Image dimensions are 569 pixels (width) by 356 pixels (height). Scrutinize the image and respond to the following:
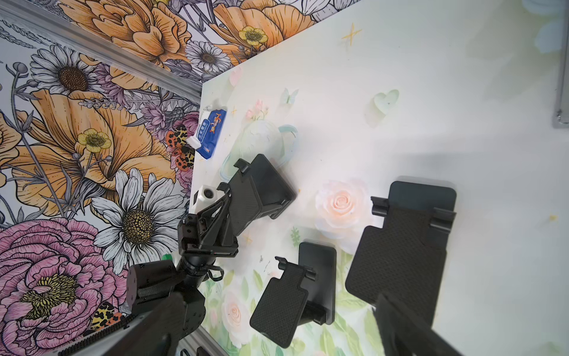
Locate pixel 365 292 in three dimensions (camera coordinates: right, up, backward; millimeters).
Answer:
(79, -90, -181)

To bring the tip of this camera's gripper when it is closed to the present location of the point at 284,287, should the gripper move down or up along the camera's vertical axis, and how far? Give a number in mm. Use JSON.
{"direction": "down", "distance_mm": 85}

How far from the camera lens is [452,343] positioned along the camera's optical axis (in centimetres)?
23.1

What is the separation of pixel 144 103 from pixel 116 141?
13.9 centimetres

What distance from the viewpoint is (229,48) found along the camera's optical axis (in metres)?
0.502

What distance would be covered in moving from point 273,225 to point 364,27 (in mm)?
369

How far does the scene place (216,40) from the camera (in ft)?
1.572

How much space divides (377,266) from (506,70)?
0.250 m

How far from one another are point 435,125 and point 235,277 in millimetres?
481

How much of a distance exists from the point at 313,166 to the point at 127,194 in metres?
0.561

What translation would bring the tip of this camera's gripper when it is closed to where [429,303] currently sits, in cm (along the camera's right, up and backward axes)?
(11.8, -3.5, -6.1)

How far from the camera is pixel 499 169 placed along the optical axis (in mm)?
218

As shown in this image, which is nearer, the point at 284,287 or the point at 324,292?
the point at 284,287

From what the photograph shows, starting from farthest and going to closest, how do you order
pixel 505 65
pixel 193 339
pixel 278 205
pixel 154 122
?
pixel 154 122
pixel 193 339
pixel 278 205
pixel 505 65

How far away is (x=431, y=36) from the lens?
0.267 metres

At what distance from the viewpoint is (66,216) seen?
501 mm

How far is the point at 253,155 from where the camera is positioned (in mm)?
481

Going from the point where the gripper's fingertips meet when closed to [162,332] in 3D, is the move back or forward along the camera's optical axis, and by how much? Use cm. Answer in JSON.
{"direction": "back", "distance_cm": 1.8}

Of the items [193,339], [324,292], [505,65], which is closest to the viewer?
[505,65]

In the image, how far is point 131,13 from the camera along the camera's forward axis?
16.80 inches

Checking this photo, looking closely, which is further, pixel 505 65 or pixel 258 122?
pixel 258 122

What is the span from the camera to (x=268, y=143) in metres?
0.451

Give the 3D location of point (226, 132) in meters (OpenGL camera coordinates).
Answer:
(-0.149, 0.140, -0.563)

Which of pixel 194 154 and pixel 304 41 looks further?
pixel 194 154

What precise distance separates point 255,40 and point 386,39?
0.294m

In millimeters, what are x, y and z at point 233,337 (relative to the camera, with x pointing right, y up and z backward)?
(-111, -340, -481)

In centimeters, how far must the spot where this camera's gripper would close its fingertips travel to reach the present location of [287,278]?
21.5
